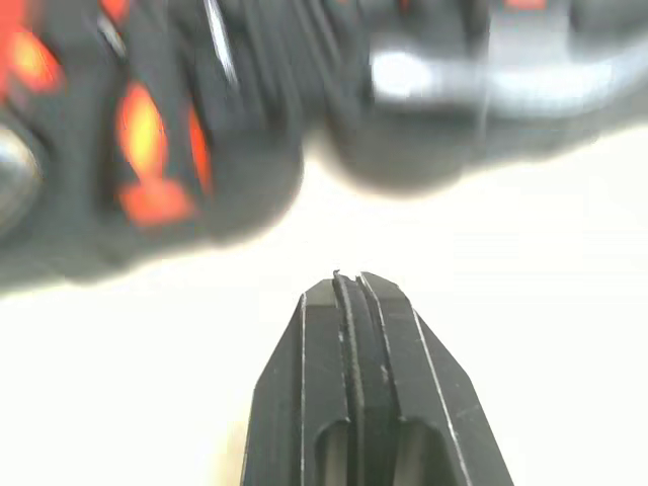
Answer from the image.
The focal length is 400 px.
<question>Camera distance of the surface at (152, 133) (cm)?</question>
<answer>about 11.9 cm</answer>
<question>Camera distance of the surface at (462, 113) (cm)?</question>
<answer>about 11.8 cm</answer>
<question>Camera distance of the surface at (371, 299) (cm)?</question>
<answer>about 7.4 cm</answer>
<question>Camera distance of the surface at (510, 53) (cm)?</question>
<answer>about 11.7 cm</answer>
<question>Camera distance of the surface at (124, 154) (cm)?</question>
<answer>about 11.7 cm</answer>
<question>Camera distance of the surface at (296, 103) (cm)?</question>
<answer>about 11.9 cm</answer>
